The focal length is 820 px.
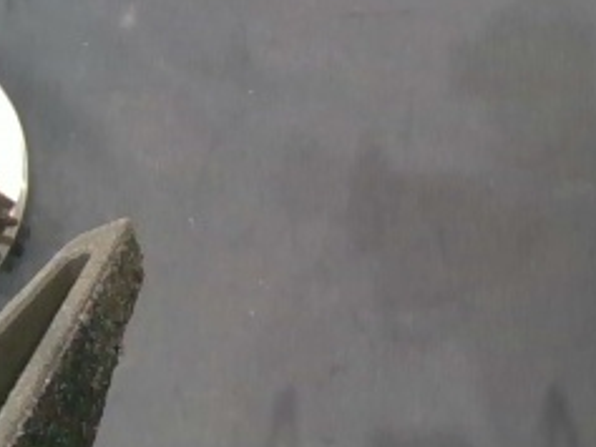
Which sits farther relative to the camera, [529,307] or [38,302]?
[529,307]

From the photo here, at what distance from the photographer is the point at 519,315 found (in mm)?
320

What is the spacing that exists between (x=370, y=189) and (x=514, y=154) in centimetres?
6.1

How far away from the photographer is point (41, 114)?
365 mm

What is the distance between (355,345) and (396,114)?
0.099 meters

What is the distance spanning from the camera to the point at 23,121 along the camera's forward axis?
0.365 metres

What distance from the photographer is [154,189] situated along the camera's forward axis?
0.351 m

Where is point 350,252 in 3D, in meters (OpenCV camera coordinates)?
(0.022, 0.012, 0.335)

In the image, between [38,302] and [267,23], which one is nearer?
[38,302]

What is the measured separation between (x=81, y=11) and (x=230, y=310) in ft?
0.488

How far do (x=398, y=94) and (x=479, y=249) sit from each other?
7.5 cm

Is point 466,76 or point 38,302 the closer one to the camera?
point 38,302

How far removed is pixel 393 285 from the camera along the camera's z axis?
329 mm

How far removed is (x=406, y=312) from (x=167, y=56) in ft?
0.495

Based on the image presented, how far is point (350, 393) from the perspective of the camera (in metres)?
0.322

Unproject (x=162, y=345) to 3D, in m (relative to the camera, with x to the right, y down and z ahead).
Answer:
(-0.054, 0.050, 0.335)

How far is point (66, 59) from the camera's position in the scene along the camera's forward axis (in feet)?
1.212

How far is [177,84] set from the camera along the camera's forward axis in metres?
0.361

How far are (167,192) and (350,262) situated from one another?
0.271ft

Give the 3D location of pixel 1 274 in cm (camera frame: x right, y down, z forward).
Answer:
(-12.2, 2.2, 35.0)

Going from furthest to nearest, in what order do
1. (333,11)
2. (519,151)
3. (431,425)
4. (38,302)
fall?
(333,11) > (519,151) > (431,425) > (38,302)

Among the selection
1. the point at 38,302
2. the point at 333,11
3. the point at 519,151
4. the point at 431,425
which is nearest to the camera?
the point at 38,302

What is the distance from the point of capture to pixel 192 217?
0.346 metres
